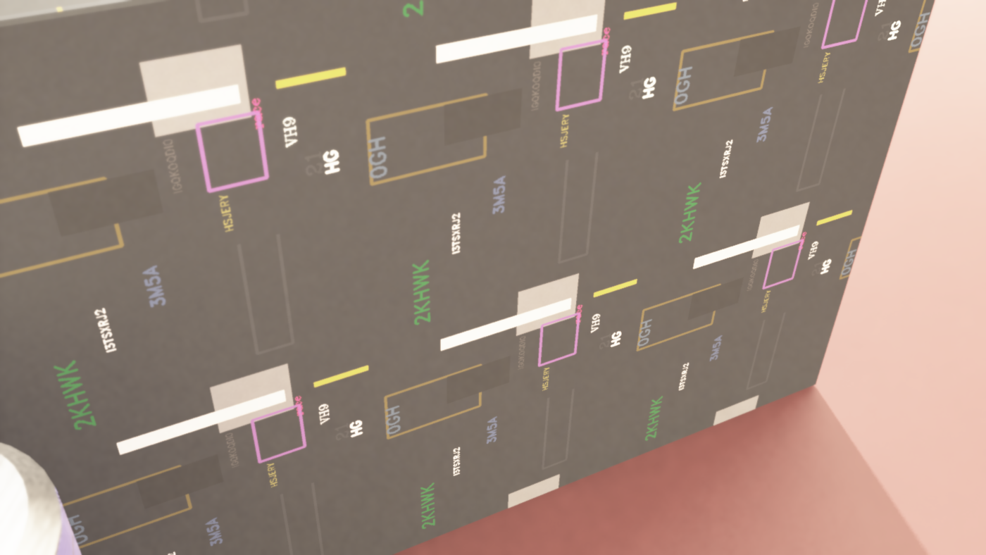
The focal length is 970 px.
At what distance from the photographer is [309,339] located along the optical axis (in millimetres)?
242

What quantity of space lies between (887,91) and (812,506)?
13.8cm

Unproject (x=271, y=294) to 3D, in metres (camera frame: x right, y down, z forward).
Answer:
(-0.052, 0.004, 0.229)

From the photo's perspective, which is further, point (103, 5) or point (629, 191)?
point (629, 191)

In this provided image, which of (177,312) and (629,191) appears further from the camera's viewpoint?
(629,191)

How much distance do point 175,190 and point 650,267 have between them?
0.142 m

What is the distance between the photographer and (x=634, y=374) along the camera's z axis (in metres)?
0.315

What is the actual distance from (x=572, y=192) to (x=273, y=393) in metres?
0.093

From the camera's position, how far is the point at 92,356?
8.47 inches

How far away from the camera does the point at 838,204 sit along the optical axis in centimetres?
31.5

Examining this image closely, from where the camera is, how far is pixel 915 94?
0.572 meters

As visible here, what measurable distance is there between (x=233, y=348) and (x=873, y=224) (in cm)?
33.8

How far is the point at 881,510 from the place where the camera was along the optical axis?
0.328 metres

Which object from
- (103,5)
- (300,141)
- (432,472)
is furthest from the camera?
(432,472)

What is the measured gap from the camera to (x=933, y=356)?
1.279 ft

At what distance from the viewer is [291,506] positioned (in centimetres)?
27.3

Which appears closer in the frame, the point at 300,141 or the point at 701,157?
the point at 300,141

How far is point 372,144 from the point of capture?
0.716 feet

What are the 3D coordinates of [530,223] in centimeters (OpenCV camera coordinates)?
(1.0, -1.4, 25.5)

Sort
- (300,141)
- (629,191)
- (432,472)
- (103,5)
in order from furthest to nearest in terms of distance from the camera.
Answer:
(432,472) > (629,191) > (300,141) > (103,5)

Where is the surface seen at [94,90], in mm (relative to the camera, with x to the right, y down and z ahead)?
(-75, -35, 183)

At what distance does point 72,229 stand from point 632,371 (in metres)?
0.179

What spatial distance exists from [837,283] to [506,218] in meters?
0.149
